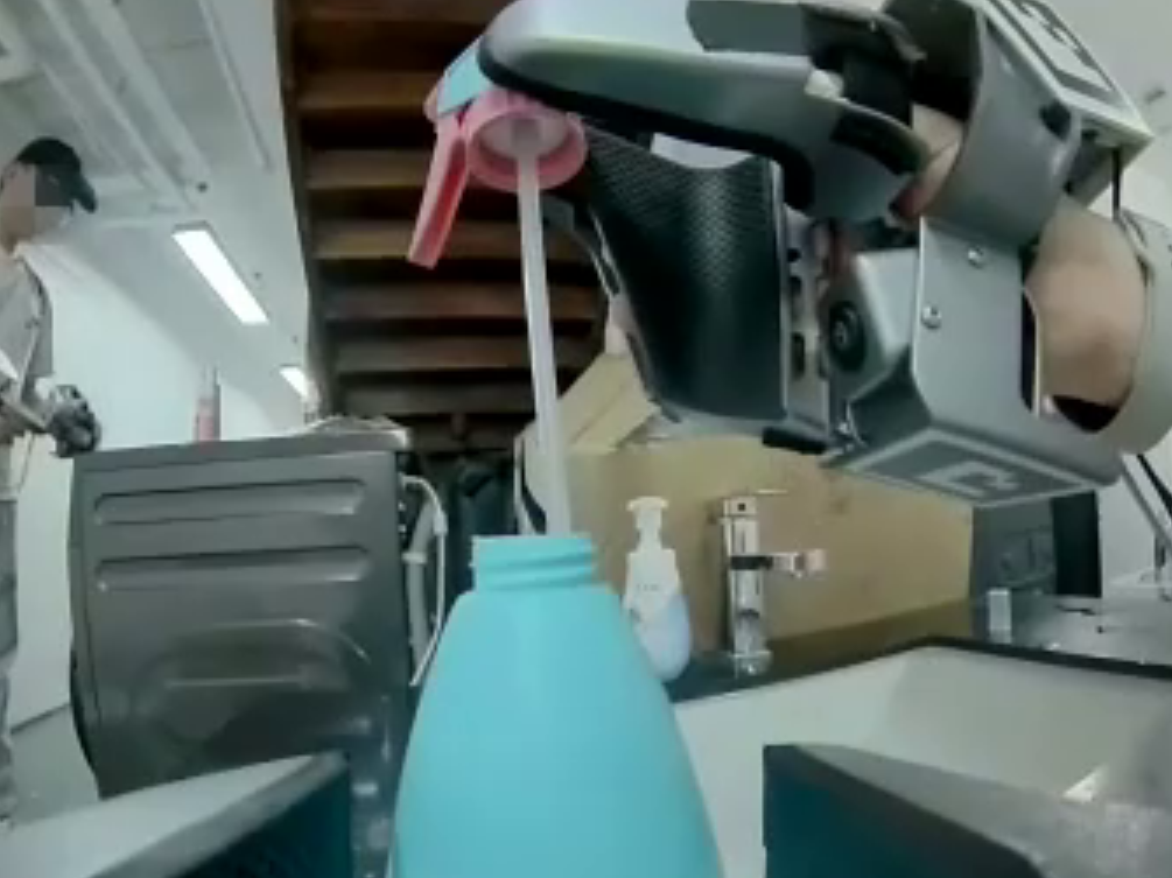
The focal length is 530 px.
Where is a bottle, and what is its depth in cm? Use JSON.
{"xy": [655, 599], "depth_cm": 47.6}
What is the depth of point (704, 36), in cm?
9.0
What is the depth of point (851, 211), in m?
0.122
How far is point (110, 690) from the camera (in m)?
0.600
